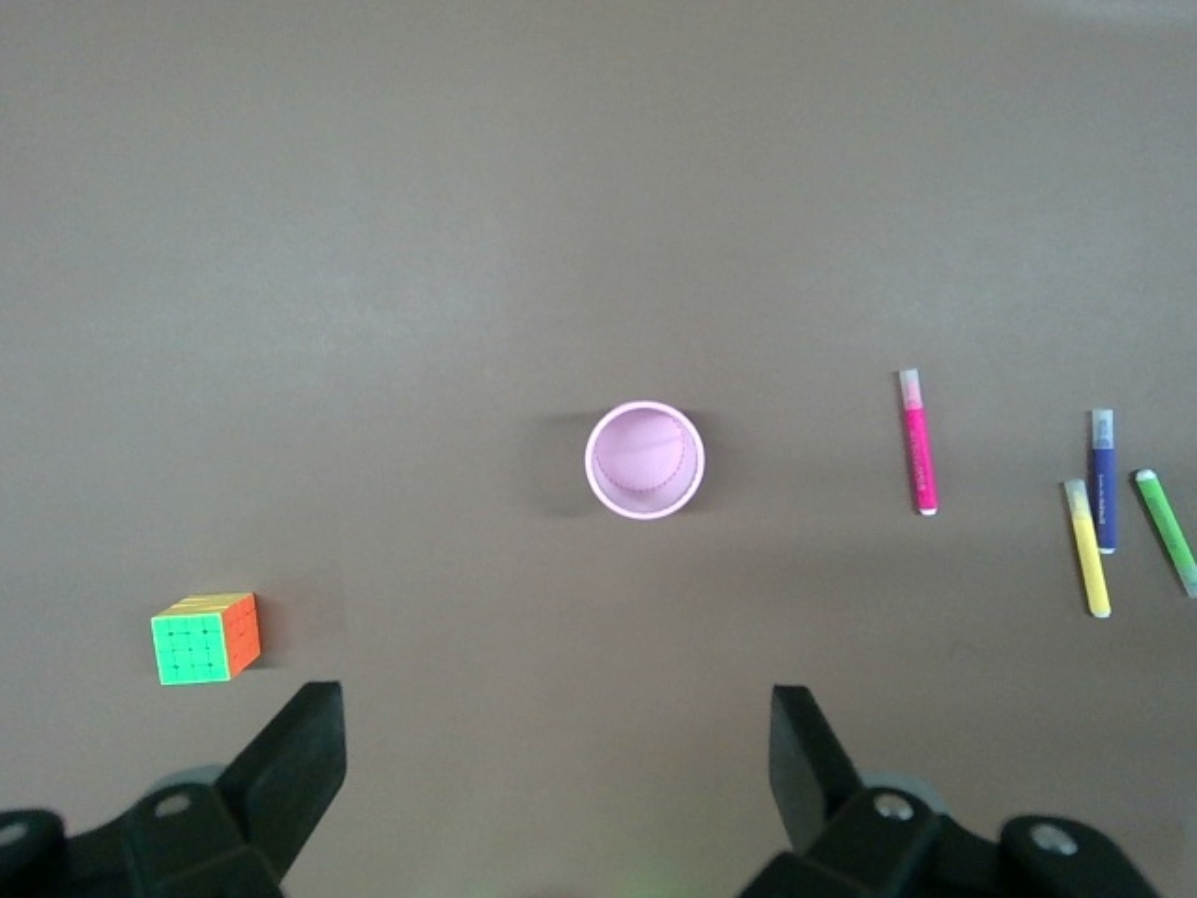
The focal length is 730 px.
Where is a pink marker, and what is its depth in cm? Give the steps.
Pixel: (911, 393)
Endpoints: (910, 369), (928, 515)
Span in the image = √((928 - 910)² + (515 - 369)²) = 147 px
Actual span ≈ 13.2 cm
Depth = focal length × actual span / span in the image = 730 × 13.2 / 147 = 65.6 cm
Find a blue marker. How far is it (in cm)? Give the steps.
Pixel: (1104, 491)
Endpoints: (1103, 410), (1103, 552)
Span in the image = 552 - 410 = 142 px
Actual span ≈ 12.8 cm
Depth = focal length × actual span / span in the image = 730 × 12.8 / 142 = 65.8 cm
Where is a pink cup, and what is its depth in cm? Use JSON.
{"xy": [646, 459], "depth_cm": 64.5}
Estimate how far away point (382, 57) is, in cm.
60.8
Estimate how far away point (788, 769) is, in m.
0.137
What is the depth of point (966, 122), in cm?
61.5
